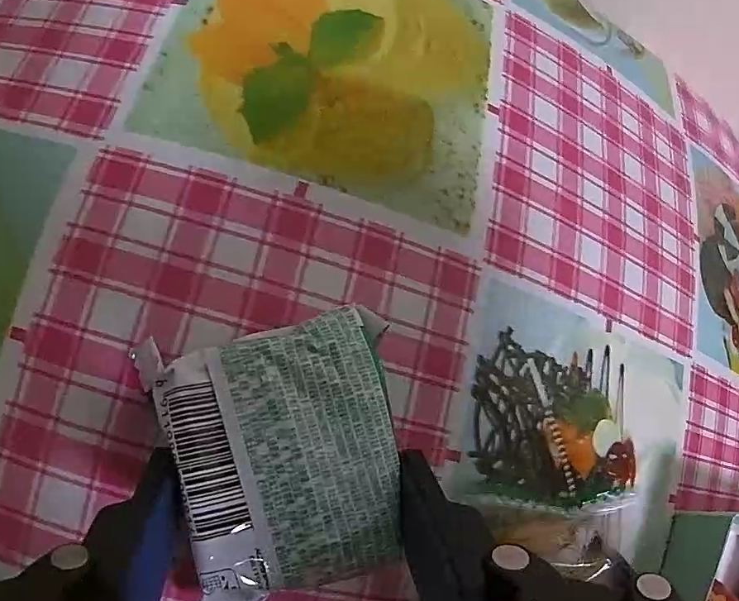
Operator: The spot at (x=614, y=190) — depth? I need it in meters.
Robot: The camera is 0.196 meters from the spot at (x=614, y=190).
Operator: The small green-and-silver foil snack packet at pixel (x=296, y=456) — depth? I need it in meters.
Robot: The camera is 0.103 meters from the small green-and-silver foil snack packet at pixel (x=296, y=456).
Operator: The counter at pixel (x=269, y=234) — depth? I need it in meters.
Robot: The camera is 0.141 meters from the counter at pixel (x=269, y=234).
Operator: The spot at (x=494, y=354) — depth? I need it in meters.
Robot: The camera is 0.158 meters from the spot at (x=494, y=354).
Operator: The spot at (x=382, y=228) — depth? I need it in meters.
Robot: The camera is 0.153 meters from the spot at (x=382, y=228).
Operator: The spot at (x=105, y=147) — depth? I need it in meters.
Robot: The camera is 0.129 meters from the spot at (x=105, y=147).
